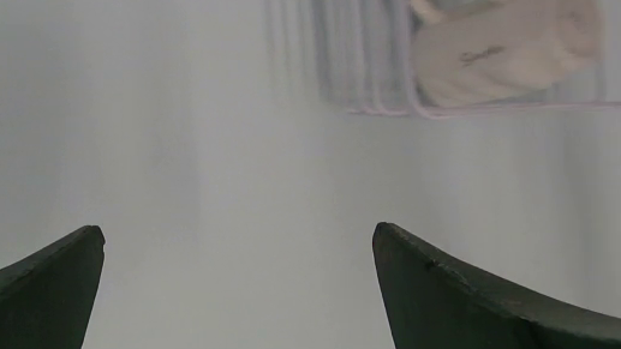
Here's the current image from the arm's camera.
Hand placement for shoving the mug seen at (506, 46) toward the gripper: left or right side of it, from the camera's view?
right

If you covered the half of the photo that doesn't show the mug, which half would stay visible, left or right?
right

